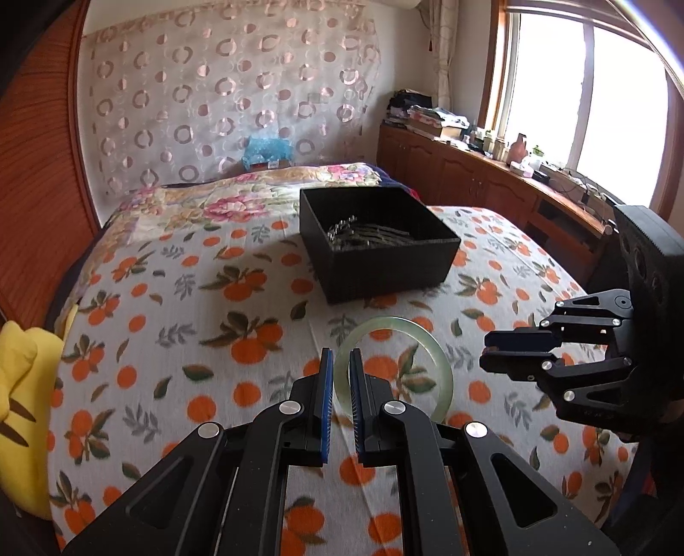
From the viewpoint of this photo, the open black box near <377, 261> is 0.208 m away.
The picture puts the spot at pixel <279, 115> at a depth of 1.631 m.
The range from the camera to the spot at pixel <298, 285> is 0.240 m.
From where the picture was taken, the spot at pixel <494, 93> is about 1.272 m away.
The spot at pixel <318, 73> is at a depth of 1.470 m.
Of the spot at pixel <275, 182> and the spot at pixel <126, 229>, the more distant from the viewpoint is the spot at pixel <275, 182>.
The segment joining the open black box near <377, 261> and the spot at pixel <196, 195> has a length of 1.197 m.
